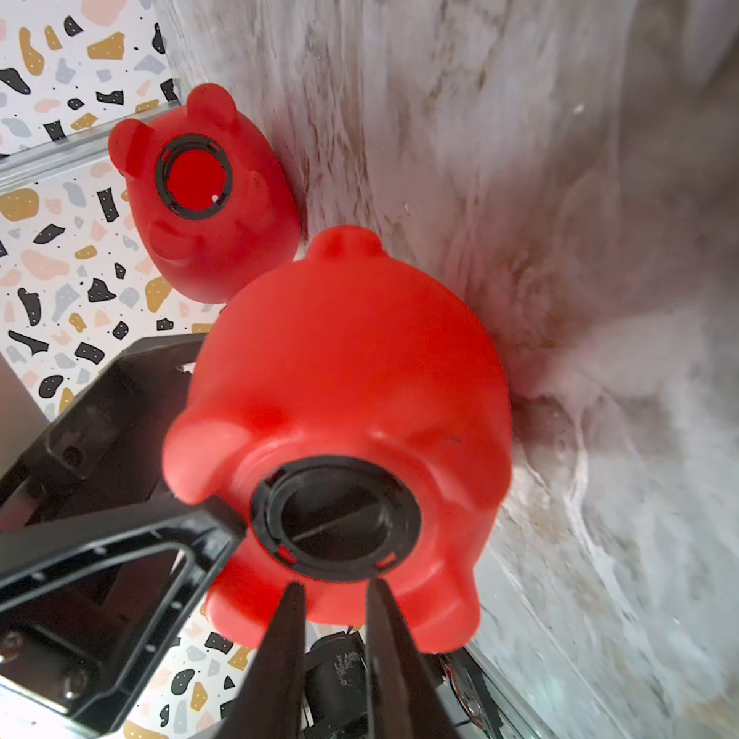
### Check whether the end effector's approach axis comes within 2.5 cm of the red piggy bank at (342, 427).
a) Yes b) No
b

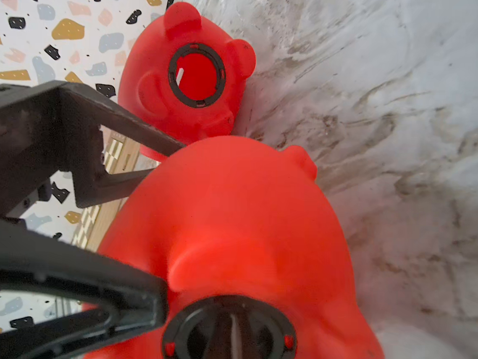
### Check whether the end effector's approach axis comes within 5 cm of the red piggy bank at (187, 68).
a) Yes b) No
b

